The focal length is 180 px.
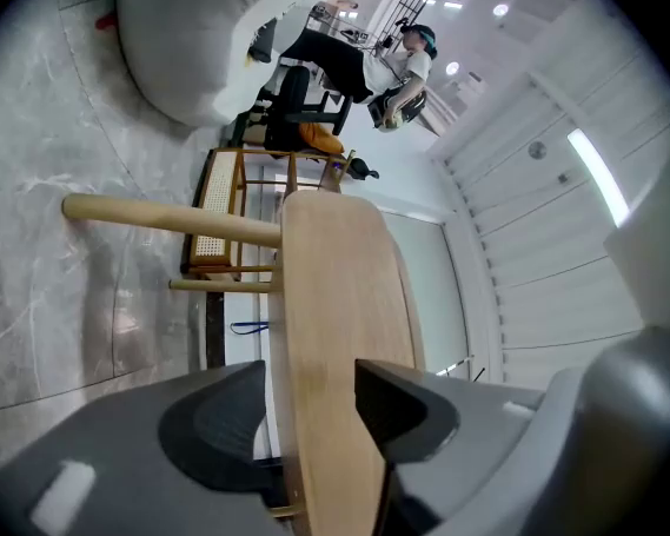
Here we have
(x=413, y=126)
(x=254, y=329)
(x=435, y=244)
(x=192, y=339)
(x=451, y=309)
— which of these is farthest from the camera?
(x=413, y=126)

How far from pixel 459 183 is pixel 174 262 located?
135.10 inches

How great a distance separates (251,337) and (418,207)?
6.986 ft

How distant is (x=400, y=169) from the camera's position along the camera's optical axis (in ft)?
6.653

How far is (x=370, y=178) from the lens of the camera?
1.705m

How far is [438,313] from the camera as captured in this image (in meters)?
1.823

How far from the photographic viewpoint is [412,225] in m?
2.077

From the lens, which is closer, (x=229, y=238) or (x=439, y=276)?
(x=229, y=238)

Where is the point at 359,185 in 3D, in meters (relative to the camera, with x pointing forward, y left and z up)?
(1.604, -0.240, 0.776)

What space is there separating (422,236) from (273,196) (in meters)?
1.756

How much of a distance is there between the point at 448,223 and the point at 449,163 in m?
1.163

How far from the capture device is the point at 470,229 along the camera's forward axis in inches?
84.20

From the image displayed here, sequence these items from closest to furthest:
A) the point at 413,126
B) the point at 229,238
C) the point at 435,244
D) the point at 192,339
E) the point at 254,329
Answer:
the point at 229,238, the point at 192,339, the point at 254,329, the point at 435,244, the point at 413,126

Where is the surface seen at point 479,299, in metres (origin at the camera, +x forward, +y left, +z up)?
(1.921, -1.831, -0.379)

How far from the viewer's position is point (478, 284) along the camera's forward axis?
1962 millimetres

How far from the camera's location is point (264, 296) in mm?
962

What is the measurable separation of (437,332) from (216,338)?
200.9cm

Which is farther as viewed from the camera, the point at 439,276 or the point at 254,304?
the point at 439,276

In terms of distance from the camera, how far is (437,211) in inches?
82.87

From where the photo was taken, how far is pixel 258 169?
1253 mm

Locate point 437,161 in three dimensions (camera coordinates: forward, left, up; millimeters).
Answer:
(2541, -1715, 1750)

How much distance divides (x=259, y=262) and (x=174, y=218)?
0.939 m
